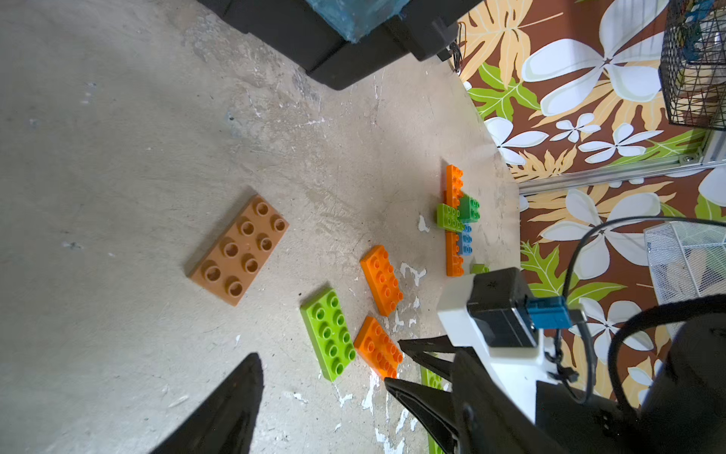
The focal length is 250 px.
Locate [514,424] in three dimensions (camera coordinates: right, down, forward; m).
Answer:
(0.038, 0.046, 0.062)

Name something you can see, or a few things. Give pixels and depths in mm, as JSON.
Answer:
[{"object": "brown brick", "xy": [240, 249], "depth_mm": 163}]

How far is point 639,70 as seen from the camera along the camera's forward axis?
1.571 feet

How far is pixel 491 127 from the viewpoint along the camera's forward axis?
0.67 metres

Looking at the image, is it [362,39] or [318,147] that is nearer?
[362,39]

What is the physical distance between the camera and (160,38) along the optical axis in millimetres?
149

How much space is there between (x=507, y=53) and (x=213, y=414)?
0.65 m

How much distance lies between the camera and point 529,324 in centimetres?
13.2

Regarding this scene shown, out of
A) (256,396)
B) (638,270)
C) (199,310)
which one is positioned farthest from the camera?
(638,270)

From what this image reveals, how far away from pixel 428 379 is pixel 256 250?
26.8 centimetres

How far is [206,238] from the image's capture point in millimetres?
158

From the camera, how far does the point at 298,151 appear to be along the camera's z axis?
21.2 cm

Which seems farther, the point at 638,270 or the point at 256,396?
the point at 638,270

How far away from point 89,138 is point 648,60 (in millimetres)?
777

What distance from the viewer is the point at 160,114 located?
14.6 centimetres

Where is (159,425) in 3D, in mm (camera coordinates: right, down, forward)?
(-106, 100, 134)

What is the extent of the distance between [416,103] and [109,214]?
354 mm

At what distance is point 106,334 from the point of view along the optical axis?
123mm
